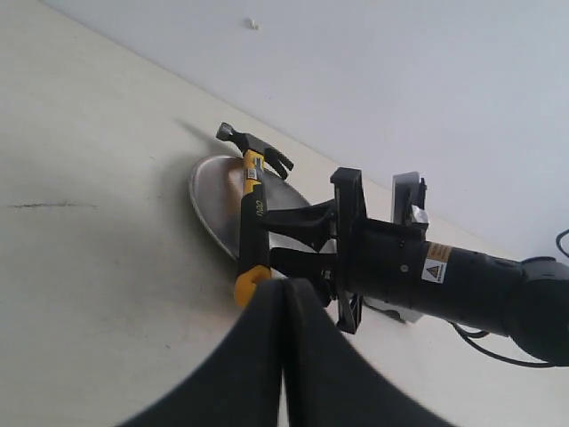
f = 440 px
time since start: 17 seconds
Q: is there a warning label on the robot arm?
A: yes, there is
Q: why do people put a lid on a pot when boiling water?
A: it traps the heat so the water boils faster.
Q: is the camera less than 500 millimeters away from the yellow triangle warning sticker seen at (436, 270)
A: yep
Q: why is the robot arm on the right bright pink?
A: it's not pink, it's black
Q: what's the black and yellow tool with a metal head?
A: a hammer
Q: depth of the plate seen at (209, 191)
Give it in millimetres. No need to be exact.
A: That's 479 millimeters.
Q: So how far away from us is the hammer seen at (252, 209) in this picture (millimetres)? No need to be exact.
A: It's about 448 millimeters away.
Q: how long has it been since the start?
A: 17 seconds
